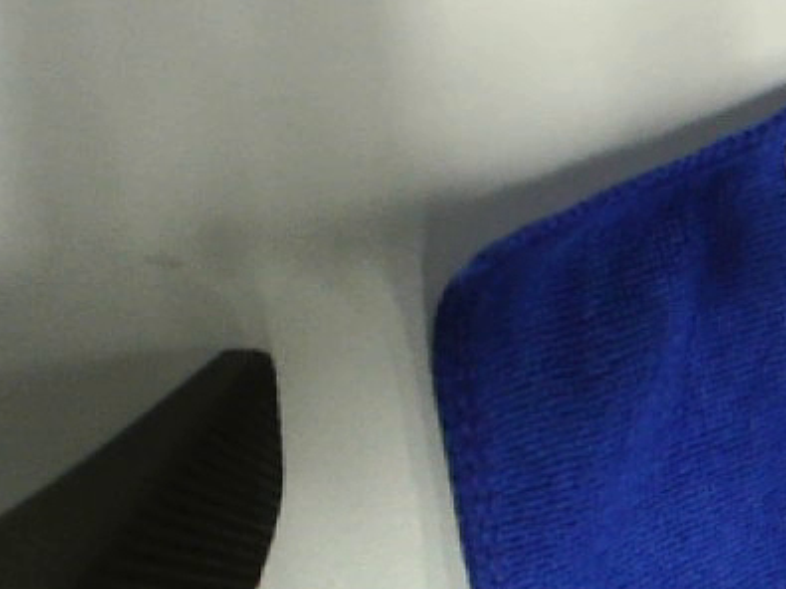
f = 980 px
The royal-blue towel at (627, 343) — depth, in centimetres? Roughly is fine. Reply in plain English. It's roughly 14 centimeters from the lens.
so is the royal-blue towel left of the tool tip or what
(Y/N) N.
